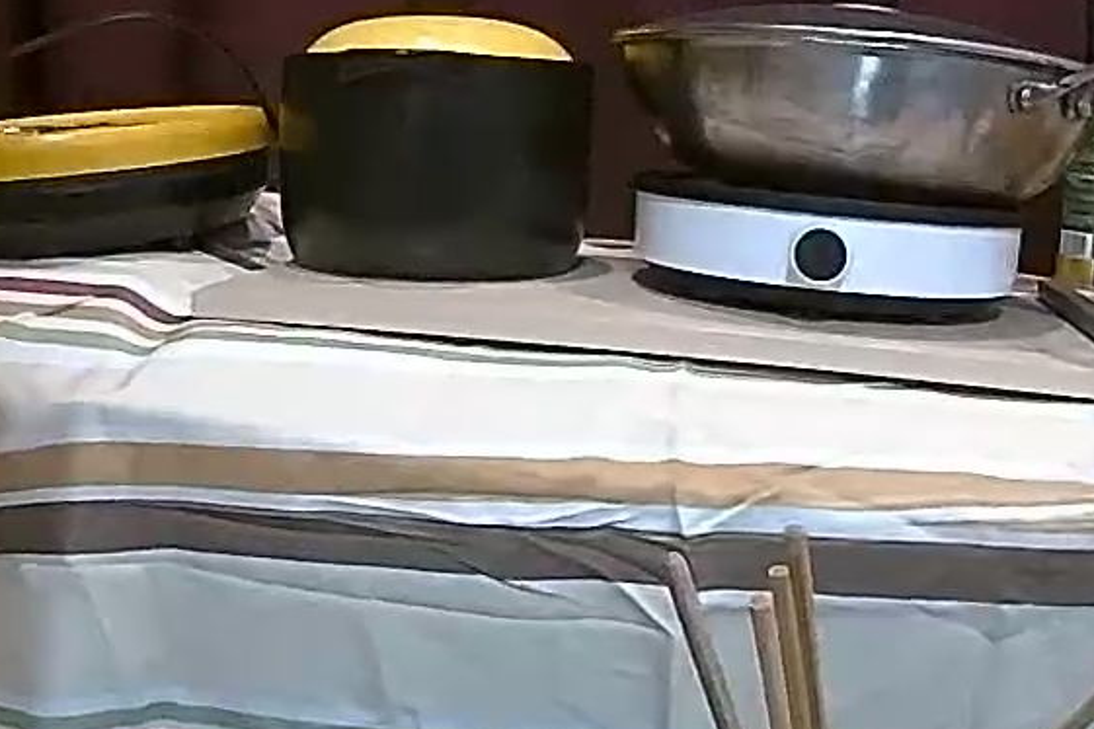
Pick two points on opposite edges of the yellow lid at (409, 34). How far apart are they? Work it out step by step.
Real size: about 14.9 cm
Opposite edges: (327, 32), (555, 39)
Apparent size = sqrt((555 - 327)^2 + (39 - 32)^2) = 228 px
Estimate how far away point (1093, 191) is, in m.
0.89
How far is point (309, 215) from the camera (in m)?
0.77
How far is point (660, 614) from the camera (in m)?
0.58
